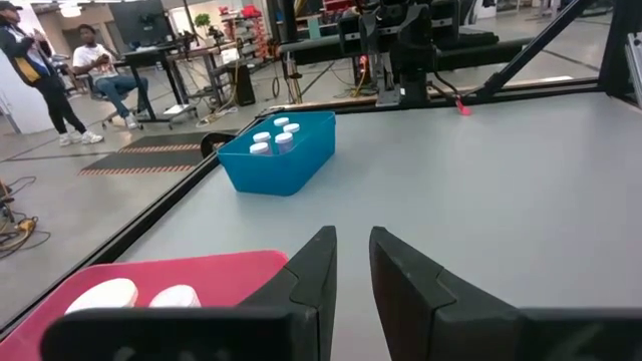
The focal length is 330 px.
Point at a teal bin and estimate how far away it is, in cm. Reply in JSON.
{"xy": [275, 174], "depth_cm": 47.7}
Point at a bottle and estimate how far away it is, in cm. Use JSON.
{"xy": [284, 139], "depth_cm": 51.3}
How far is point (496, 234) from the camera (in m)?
0.34
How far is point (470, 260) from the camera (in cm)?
31.4
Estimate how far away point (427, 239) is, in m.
0.35
